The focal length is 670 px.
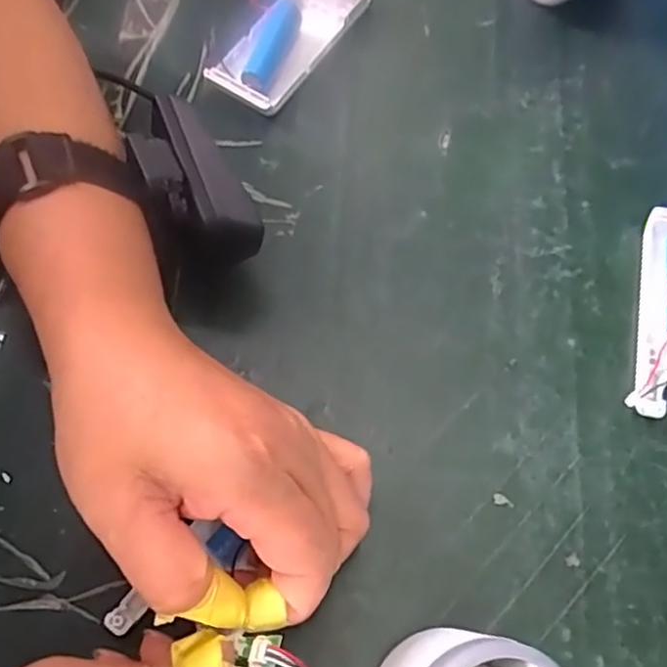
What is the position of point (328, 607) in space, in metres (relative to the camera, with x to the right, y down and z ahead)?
(-0.002, 0.109, 0.256)

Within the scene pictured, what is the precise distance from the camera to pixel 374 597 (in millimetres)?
260

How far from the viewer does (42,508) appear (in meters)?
0.271

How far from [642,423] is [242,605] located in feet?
0.621

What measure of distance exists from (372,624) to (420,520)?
46 mm

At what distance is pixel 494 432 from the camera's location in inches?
11.41

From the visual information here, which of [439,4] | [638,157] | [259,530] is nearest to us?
[259,530]

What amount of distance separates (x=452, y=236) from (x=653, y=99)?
13.9 cm

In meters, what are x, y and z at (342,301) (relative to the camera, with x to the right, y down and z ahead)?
(0.004, -0.014, 0.316)

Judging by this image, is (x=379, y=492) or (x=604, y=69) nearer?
(x=379, y=492)

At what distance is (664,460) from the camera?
286 mm

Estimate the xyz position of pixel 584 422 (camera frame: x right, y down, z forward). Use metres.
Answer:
(0.110, 0.040, 0.292)

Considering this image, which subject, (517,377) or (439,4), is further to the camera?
(439,4)

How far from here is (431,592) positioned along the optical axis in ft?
0.856

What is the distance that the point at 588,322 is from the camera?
0.314 m

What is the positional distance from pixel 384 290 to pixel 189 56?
176 mm

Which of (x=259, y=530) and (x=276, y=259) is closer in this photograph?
(x=259, y=530)

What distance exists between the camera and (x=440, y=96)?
0.367 m

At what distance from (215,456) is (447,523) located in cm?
11.9

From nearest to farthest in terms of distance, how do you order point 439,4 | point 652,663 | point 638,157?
point 652,663, point 638,157, point 439,4

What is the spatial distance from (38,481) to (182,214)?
0.125m

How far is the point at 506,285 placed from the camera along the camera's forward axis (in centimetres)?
32.5

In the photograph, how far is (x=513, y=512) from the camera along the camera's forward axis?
0.902 feet
